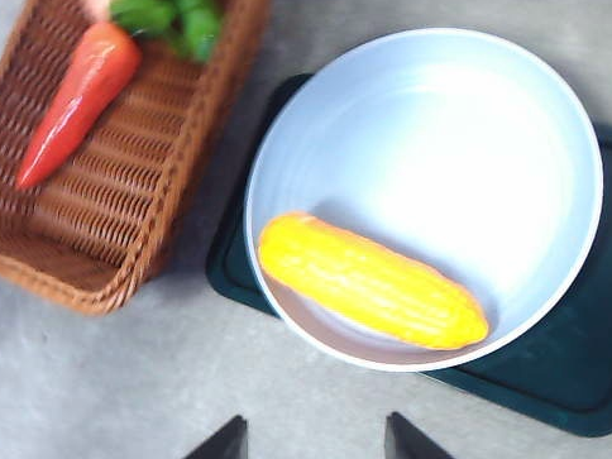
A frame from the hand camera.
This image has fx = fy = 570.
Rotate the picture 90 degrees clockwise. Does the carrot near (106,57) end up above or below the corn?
above

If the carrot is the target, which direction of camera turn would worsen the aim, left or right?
right

